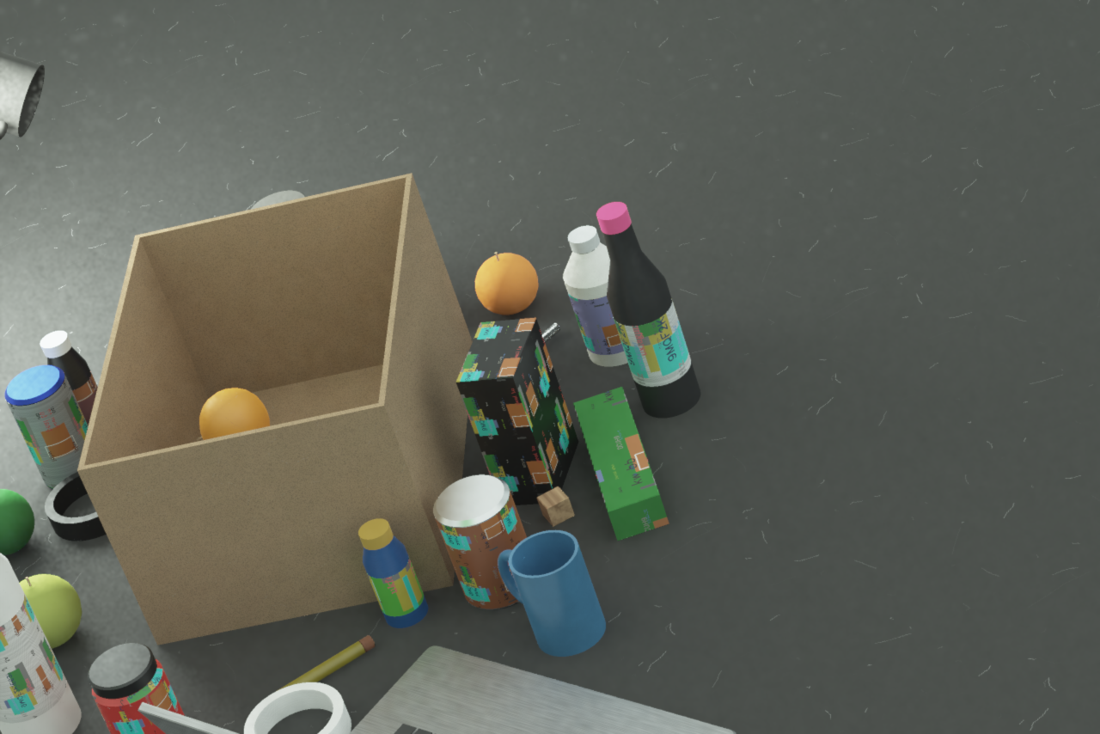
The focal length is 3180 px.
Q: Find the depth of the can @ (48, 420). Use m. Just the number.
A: 3.29
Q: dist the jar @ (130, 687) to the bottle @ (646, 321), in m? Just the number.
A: 0.61
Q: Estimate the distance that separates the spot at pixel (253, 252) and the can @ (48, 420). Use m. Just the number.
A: 0.27
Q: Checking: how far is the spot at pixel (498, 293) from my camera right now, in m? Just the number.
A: 3.34
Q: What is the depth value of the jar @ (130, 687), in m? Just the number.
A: 2.89
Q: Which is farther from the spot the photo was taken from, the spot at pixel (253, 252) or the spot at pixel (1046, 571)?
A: spot at pixel (253, 252)
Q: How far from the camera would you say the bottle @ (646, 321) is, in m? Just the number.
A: 3.09
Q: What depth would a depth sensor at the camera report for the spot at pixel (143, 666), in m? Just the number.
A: 2.90
